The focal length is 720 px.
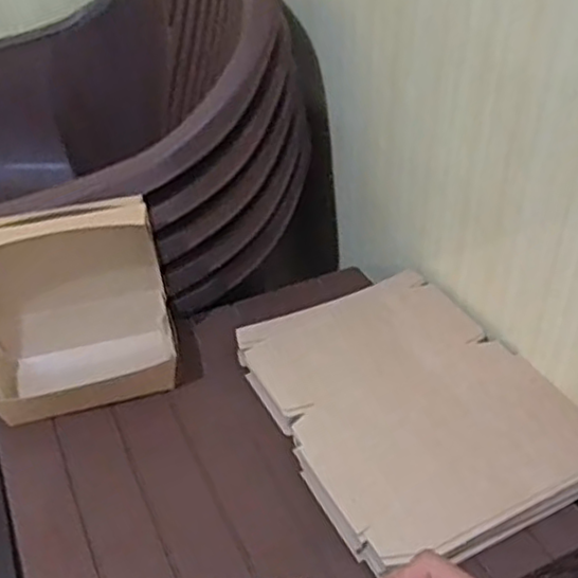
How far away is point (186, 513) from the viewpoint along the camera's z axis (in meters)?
0.621

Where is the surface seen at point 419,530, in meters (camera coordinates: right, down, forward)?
(0.108, 0.200, 0.572)

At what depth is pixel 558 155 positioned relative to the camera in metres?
0.616

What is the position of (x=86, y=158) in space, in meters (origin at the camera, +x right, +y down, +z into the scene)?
(-0.331, -0.212, 1.233)

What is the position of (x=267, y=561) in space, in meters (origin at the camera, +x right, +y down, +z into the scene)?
(-0.018, 0.223, 0.573)

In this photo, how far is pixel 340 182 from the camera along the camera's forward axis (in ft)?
3.281

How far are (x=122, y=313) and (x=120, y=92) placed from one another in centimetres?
55.6

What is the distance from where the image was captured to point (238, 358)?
0.769 meters

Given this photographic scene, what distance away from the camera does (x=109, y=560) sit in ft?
1.928

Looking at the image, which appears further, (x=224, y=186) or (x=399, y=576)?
(x=224, y=186)

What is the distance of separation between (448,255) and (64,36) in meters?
0.735

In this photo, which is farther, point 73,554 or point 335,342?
point 335,342

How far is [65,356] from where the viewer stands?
2.578 ft

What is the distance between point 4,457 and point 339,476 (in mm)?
318

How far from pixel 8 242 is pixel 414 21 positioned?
1.501 feet

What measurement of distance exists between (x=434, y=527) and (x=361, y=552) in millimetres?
64

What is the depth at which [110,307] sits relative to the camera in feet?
2.573

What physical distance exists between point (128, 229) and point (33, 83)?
1.900 ft

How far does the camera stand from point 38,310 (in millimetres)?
769

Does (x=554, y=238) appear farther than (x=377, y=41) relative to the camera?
No

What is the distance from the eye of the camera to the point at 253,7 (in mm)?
831

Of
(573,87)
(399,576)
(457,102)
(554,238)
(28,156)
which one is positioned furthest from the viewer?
(28,156)

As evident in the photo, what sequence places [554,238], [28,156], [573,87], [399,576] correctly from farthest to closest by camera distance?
[28,156] → [554,238] → [573,87] → [399,576]
